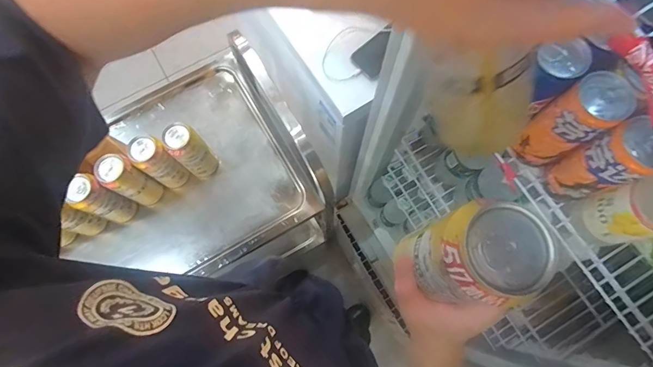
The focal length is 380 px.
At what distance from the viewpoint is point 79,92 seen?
0.261 metres

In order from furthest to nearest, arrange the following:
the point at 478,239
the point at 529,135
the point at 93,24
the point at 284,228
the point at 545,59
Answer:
the point at 284,228, the point at 529,135, the point at 545,59, the point at 93,24, the point at 478,239

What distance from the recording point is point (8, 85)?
0.750ft

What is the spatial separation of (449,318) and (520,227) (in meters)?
0.121

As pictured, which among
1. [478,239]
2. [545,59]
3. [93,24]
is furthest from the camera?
[545,59]

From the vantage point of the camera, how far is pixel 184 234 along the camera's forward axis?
83.4 centimetres

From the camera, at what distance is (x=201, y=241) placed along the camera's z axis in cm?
82.8

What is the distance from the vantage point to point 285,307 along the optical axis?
40.4cm

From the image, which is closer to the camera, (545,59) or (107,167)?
(545,59)

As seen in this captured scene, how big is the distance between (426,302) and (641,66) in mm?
234

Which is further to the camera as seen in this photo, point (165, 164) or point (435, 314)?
point (165, 164)

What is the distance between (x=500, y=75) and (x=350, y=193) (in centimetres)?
103.9

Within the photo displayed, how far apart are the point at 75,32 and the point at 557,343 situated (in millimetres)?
792

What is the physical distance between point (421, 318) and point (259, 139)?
0.660 meters

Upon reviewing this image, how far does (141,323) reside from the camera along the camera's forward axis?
24.4 cm

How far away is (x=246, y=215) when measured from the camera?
0.842 metres

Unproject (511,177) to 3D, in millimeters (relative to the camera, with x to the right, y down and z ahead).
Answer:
(236, -8, 492)

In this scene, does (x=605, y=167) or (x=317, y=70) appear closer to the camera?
(x=605, y=167)

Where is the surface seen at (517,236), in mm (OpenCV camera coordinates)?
(108, 30, 219)

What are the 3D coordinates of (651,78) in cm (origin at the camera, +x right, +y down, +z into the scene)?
(23.1, -7.5, 27.7)

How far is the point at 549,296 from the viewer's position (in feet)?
2.268

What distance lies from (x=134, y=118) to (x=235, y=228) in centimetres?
37.3

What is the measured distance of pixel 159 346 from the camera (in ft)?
0.788
